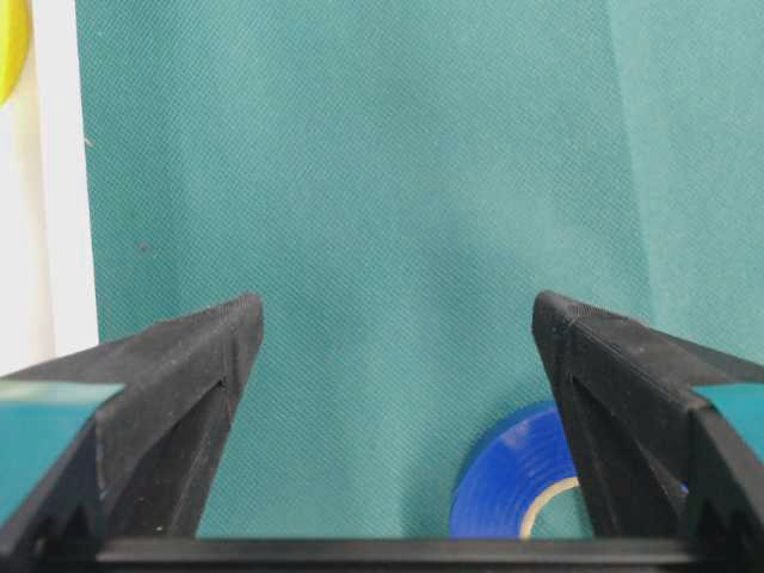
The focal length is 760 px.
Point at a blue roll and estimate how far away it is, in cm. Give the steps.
Position in the image: (521, 466)
Opposite edges: (477, 446), (540, 506)
Size in pixels = sqrt((540 - 477)^2 + (506 - 446)^2) = 87 px
Real size ≈ 2.3 cm
Depth = focal length * real size / size in pixels = 760 * 2.3 / 87 = 20.1 cm
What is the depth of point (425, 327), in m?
0.227
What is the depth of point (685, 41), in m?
0.227
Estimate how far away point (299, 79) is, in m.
0.233
